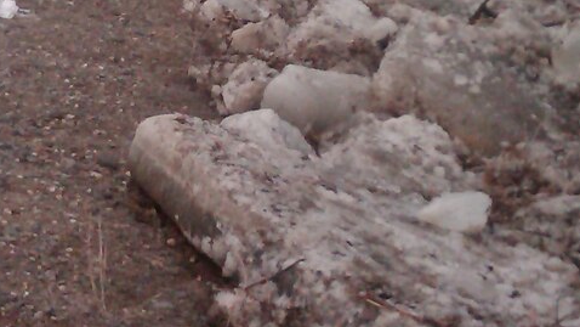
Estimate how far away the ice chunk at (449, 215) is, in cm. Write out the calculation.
Edges: (417, 212), (490, 212)
Physical size ≈ 29.5 cm
Size in the image = 490 - 417 = 73 px
Focal length ≈ 1200 px
Depth = focal length · physical size / size in the image = 1200 · 29.5 / 73 = 484.9 cm
